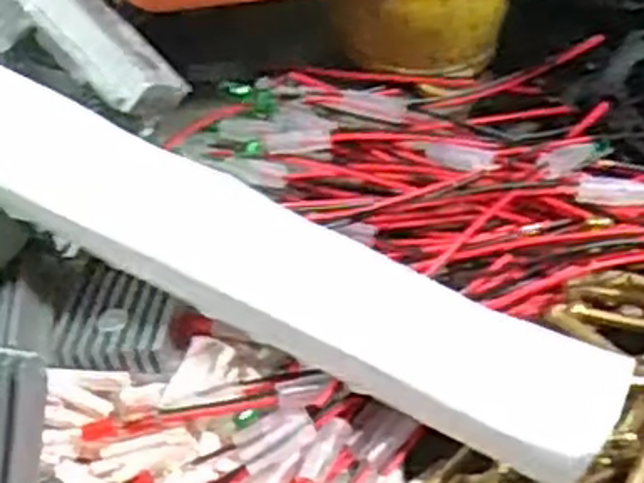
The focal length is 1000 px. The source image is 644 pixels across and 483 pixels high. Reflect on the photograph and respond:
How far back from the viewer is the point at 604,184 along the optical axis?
0.905 feet

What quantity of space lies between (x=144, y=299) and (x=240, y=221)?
35 millimetres

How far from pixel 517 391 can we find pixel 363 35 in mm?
151

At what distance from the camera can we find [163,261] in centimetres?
22.9

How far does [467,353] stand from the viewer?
23.1 cm

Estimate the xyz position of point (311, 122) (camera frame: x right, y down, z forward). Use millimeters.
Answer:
(-3, -36, 312)

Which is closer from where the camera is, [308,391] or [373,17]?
[308,391]

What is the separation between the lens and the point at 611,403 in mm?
224

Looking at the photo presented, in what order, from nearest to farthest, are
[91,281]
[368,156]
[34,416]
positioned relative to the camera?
[34,416], [91,281], [368,156]

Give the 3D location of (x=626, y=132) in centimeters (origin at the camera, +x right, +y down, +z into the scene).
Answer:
(8.8, -3.1, 30.2)

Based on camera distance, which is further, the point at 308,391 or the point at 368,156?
the point at 368,156

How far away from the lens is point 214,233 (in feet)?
0.761

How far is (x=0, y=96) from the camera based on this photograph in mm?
231

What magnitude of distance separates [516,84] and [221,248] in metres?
0.141

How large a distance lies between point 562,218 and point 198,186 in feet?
0.342

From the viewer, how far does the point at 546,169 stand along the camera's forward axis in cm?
28.4

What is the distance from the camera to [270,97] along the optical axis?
12.33 inches

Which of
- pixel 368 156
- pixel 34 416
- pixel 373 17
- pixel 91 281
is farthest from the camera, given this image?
pixel 373 17

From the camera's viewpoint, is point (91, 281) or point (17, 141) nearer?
point (17, 141)

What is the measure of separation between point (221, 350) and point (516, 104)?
0.139 metres

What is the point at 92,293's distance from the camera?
0.253 meters

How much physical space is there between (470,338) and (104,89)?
0.402 ft

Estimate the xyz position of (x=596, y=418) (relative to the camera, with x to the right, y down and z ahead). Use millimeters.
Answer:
(61, 40, 224)
